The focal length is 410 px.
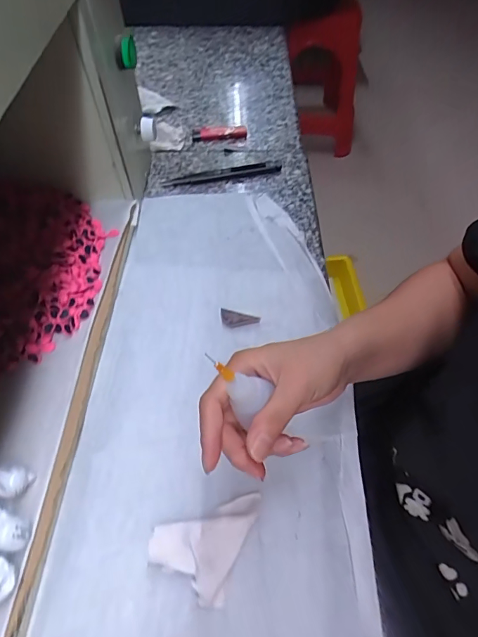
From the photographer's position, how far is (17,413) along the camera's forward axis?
343 millimetres

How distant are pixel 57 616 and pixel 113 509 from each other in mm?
69

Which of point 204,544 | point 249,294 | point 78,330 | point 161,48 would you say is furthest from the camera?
point 161,48

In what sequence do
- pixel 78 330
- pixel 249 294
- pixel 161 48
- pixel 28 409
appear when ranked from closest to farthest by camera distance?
pixel 28 409 → pixel 78 330 → pixel 249 294 → pixel 161 48

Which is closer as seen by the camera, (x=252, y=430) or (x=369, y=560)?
(x=252, y=430)

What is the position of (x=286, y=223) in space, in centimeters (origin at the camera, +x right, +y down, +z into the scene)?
(5.7, -11.4, 50.1)

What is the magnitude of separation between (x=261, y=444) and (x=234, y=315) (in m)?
0.182

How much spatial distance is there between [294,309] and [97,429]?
8.36 inches

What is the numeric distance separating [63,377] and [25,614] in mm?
168

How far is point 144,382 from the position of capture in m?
0.370

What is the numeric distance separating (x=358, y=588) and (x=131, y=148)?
57.5 centimetres

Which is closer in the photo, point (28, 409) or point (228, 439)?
point (228, 439)

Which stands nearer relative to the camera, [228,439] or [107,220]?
[228,439]

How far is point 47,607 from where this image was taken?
27.4 centimetres

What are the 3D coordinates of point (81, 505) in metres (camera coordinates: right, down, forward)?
(-0.117, 0.140, 0.309)

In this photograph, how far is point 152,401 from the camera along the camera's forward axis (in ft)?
1.184

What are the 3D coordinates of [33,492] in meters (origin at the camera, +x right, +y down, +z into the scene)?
(-0.150, 0.127, 0.303)

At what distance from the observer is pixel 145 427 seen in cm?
34.6

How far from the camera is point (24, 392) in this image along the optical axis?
35.1cm

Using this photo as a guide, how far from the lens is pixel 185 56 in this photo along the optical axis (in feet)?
2.786

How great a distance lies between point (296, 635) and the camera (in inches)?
10.59

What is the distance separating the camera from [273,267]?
455mm

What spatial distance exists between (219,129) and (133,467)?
516 mm
